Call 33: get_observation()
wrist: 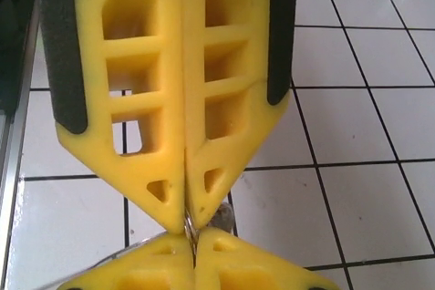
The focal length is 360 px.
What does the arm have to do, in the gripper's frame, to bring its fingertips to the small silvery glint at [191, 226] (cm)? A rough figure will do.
left: 0 cm, then up: 1 cm, then back: 0 cm

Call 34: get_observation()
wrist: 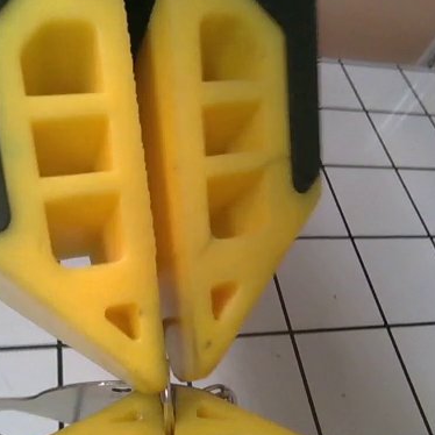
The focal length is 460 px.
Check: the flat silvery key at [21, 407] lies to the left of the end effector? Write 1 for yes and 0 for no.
1

